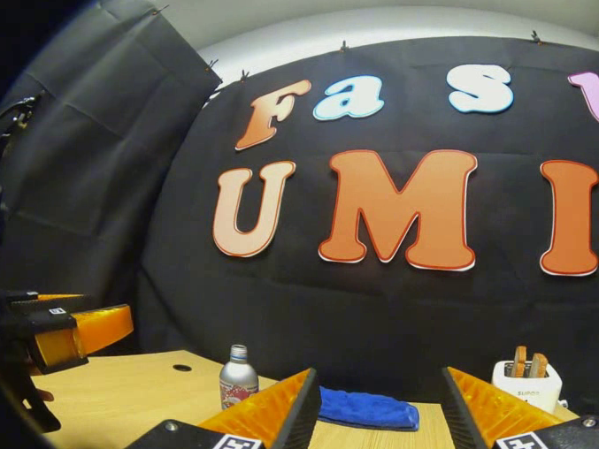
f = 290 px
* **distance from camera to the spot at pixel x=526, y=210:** 45 cm.
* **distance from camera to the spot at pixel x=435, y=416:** 43 cm.
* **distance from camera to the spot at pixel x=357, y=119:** 79 cm.
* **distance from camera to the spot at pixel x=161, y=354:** 73 cm.
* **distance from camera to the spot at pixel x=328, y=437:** 37 cm.
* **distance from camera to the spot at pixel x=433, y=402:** 49 cm.
